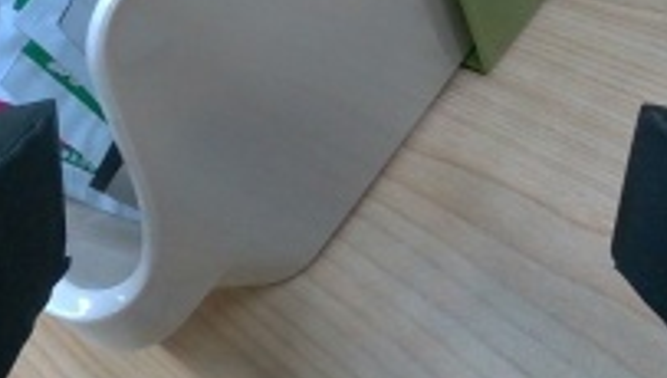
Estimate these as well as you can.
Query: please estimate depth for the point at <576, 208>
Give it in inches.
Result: 7.5 in
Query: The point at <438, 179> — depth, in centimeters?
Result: 20.0 cm
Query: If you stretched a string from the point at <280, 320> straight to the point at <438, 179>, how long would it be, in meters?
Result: 0.058 m
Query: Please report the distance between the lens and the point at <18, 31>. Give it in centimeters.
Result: 14.0 cm
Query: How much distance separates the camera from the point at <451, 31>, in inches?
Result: 7.6 in
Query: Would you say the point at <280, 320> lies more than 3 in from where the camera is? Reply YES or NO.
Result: YES
